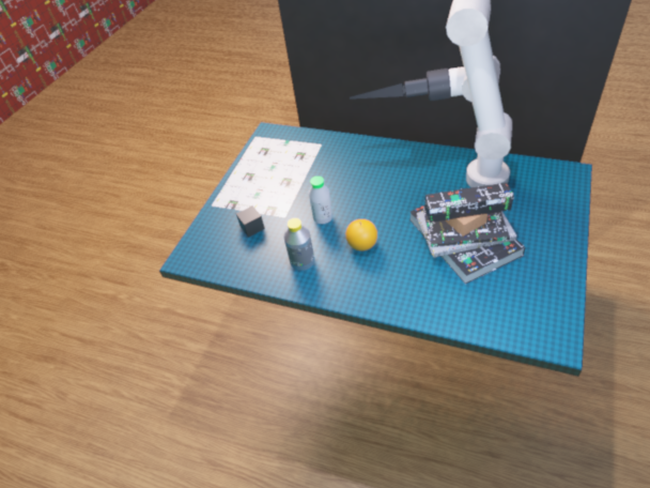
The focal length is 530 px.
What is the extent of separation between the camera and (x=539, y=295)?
112.1 cm

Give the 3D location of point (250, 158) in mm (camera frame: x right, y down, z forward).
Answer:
(-213, -244, 1530)

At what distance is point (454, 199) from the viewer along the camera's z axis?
1146 mm

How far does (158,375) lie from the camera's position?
201.3 cm

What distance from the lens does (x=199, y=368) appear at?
6.601ft

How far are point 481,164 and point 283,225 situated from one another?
0.51 meters

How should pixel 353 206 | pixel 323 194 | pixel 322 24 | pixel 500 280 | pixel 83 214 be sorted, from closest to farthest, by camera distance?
1. pixel 500 280
2. pixel 323 194
3. pixel 353 206
4. pixel 322 24
5. pixel 83 214

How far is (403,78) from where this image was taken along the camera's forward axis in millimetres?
1680

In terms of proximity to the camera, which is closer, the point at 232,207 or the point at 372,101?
the point at 232,207

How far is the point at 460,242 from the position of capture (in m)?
1.17

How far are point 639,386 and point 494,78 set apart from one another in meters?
1.25

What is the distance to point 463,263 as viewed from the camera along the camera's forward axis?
1.16 metres

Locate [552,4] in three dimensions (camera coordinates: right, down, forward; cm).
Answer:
(58.6, -61.6, 137.5)

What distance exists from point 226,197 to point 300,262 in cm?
34.5

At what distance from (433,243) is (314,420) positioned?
0.93 m

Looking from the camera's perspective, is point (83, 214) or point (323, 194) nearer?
point (323, 194)

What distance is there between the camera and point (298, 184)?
1.43 m
